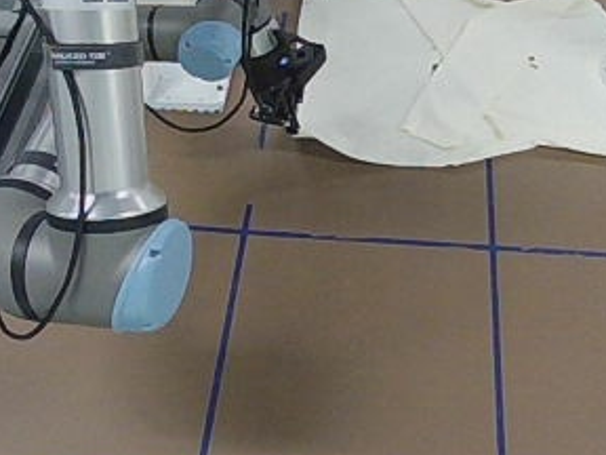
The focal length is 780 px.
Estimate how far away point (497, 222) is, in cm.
126.7
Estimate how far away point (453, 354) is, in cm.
112.9
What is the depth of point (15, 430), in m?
1.06
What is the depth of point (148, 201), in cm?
75.0
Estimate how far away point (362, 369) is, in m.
1.11
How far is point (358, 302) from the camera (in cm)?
118.1
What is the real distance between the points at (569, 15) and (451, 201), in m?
0.55
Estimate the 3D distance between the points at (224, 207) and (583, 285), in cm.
58.8
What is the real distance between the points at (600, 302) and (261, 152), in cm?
61.5
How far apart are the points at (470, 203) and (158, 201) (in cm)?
66.0
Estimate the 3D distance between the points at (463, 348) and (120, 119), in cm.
61.7
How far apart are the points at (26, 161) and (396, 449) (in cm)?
58.7
